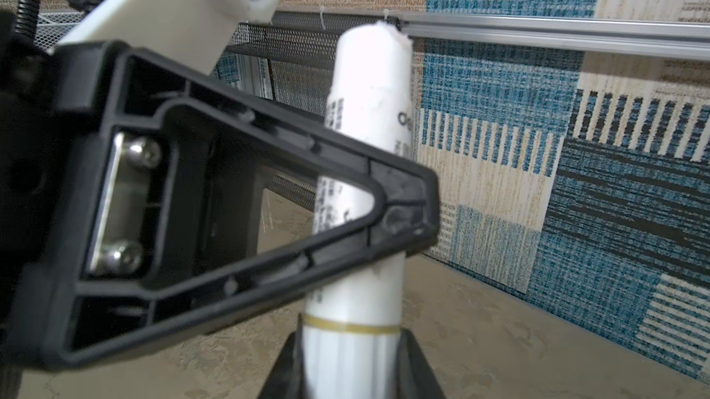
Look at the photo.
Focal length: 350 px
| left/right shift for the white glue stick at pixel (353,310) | 0.002 m to the right |
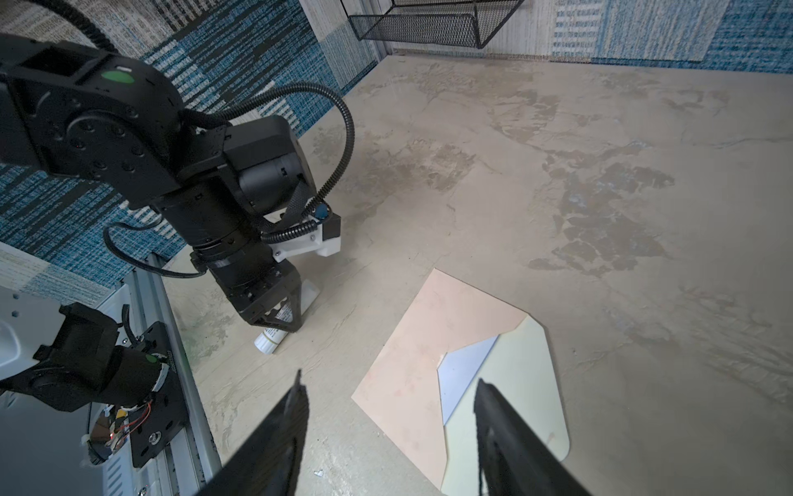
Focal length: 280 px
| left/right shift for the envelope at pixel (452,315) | 0.067 m to the right |
